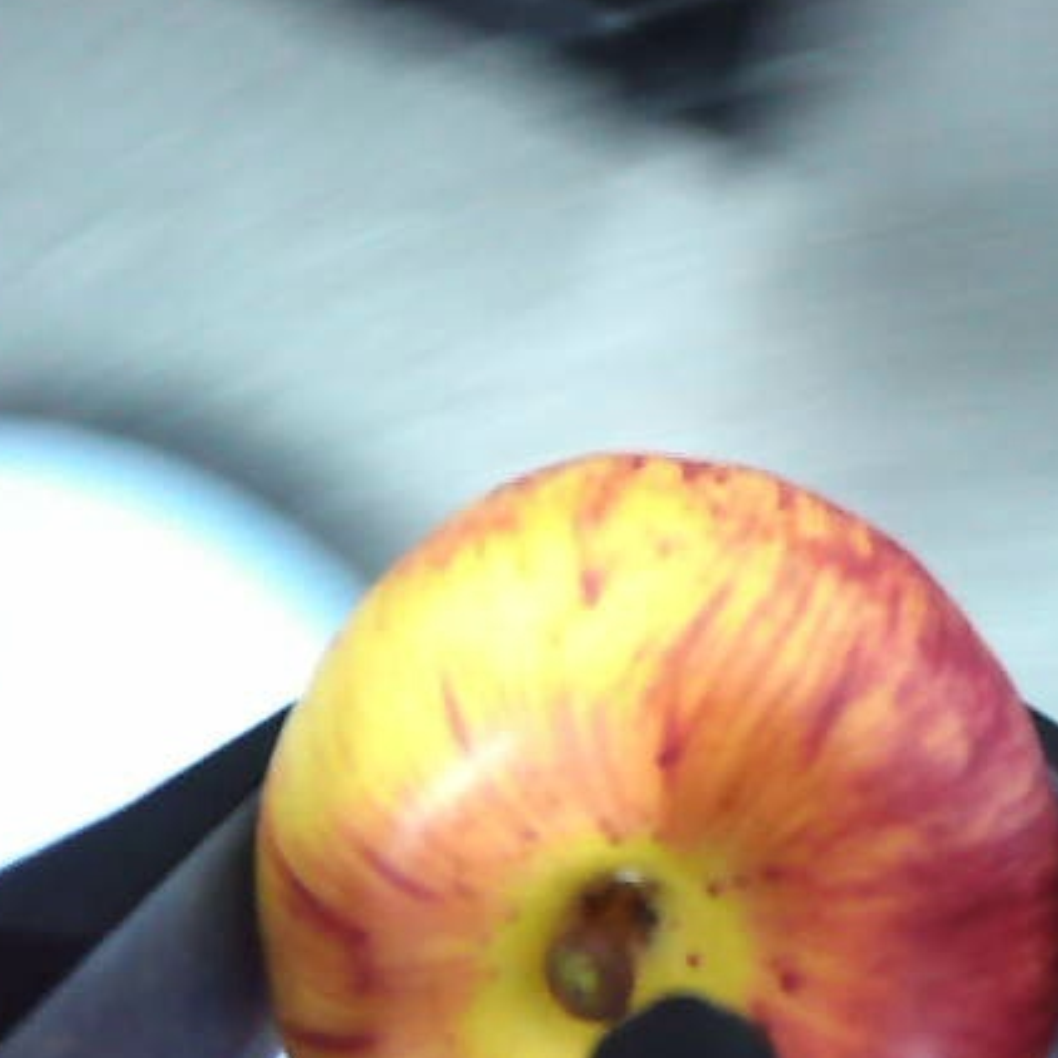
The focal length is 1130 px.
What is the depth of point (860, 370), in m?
0.229
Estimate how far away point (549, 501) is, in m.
0.093
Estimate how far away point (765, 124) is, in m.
0.222
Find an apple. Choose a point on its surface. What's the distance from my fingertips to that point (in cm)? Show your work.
Where the fingertips would meet: pixel (665, 705), depth ≈ 13.4 cm
Apple: pixel (654, 735), depth ≈ 8.2 cm
Forward = object depth - fingertip depth = 8.2 - 13.4 = -5.2 cm
Right of the fingertips ≈ -0.1 cm
Down from the fingertips ≈ -0.8 cm
Distance = √(forward² + right² + down²) = √((-5.2)² + (-0.1)² + (-0.8)²) = 5.3 cm
